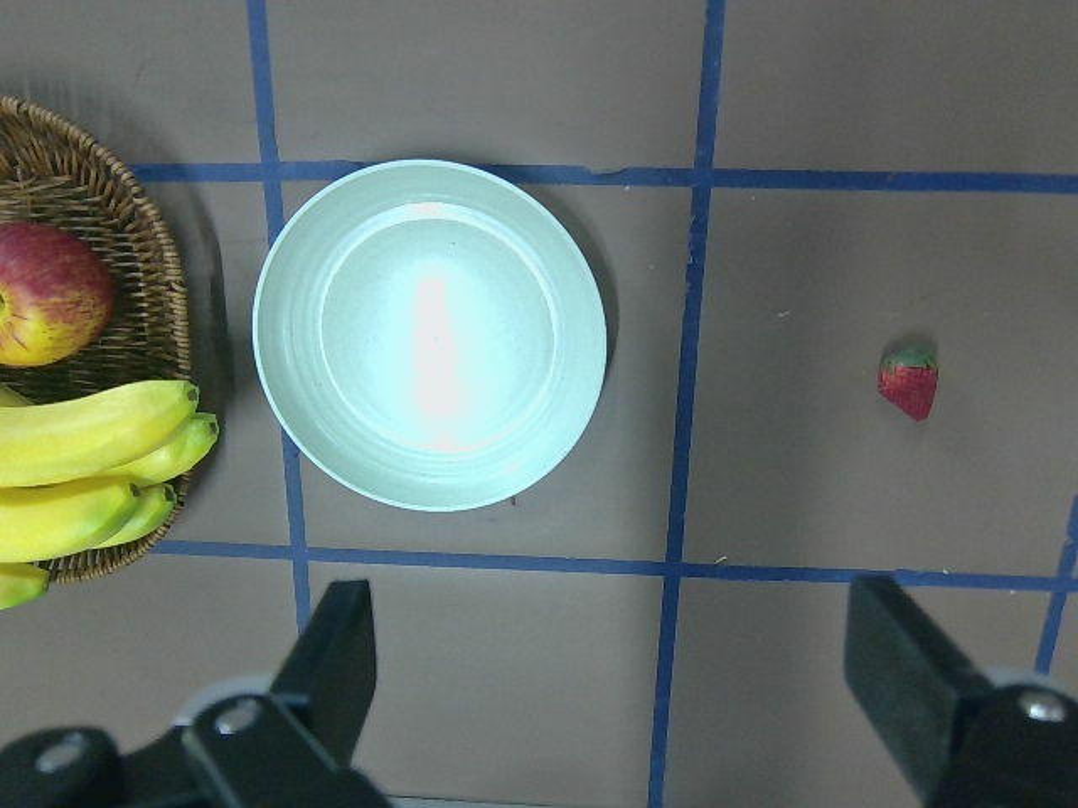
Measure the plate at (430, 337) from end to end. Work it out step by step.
True size ≈ 19.6 cm
Edge pixels: (253, 335), (607, 335)
Size in the image = 607 − 253 = 354 px
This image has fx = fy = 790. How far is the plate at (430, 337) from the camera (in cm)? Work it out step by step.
Distance = focal length × true size / size in the image = 790 × 19.6 / 354 = 43.7 cm
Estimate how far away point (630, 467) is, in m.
0.478
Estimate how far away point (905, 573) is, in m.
0.488
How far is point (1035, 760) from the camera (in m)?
0.088
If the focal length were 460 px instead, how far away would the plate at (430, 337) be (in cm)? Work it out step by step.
Distance = focal length × true size / size in the image = 460 × 19.6 / 354 = 25.5 cm
